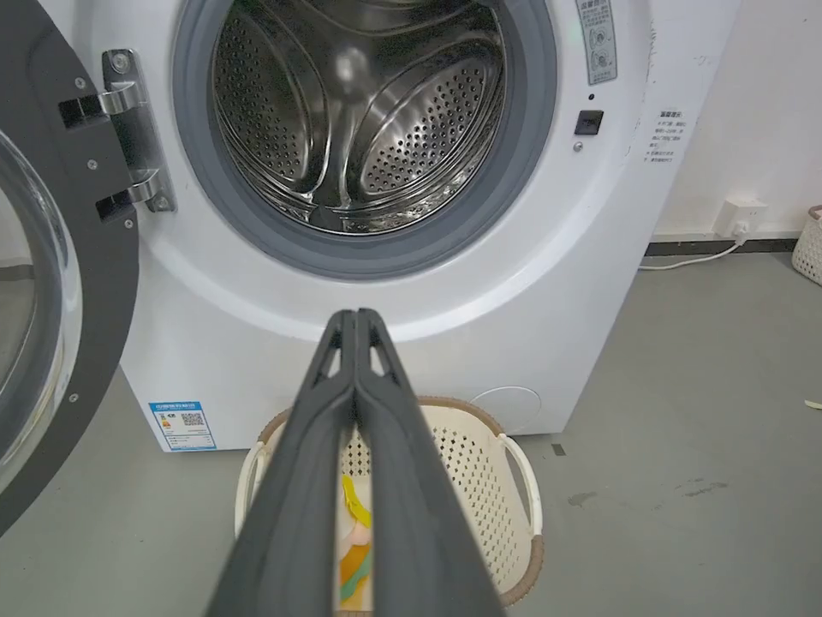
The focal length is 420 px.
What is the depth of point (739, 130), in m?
0.892
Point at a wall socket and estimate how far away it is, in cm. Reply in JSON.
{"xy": [743, 211], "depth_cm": 98.0}
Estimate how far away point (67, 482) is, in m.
0.614
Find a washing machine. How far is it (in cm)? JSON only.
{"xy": [139, 178], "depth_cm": 37.5}
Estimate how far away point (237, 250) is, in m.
0.442
